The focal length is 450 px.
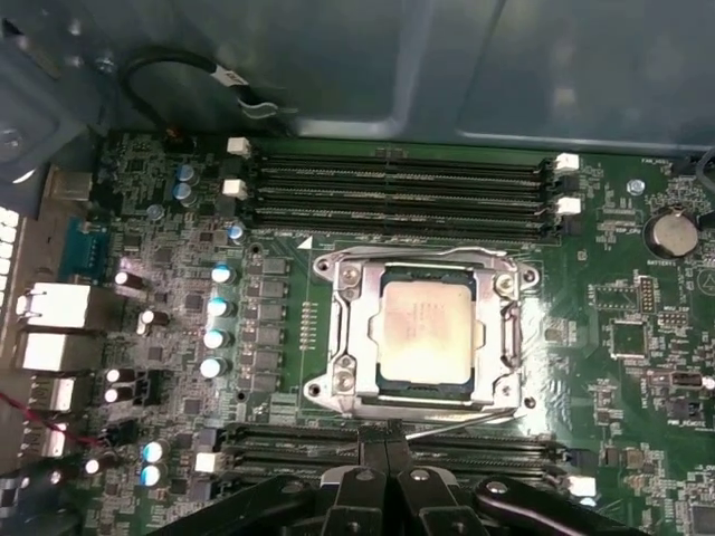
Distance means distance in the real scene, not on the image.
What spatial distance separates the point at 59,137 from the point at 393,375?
15.8 centimetres

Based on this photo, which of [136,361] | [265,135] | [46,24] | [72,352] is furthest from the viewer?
[265,135]

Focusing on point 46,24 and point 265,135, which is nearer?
point 46,24

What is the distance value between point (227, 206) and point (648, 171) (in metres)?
0.20

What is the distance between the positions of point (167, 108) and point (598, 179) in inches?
7.99

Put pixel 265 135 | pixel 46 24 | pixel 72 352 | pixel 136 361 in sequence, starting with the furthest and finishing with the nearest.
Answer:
1. pixel 265 135
2. pixel 136 361
3. pixel 72 352
4. pixel 46 24

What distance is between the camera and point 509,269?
200 mm

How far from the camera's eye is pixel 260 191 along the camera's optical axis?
20.7cm

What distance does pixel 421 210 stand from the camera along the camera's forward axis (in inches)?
8.09

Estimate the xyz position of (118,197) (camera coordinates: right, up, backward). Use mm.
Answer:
(-112, 36, -208)

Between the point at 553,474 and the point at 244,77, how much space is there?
8.06 inches

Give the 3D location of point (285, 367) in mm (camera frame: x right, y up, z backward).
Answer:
(-31, -42, -196)

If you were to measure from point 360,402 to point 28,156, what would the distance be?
6.18 inches

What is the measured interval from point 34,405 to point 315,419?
0.377 feet

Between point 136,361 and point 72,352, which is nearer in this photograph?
point 72,352

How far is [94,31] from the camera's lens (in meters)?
0.15

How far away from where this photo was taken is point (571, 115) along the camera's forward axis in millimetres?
187

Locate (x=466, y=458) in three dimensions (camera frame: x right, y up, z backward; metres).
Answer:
(0.047, -0.078, -0.186)

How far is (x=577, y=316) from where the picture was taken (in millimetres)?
199

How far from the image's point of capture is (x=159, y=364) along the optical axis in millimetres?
196

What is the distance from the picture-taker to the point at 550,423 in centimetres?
19.1

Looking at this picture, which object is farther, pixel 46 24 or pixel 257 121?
pixel 257 121

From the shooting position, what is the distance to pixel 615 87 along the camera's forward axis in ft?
0.54
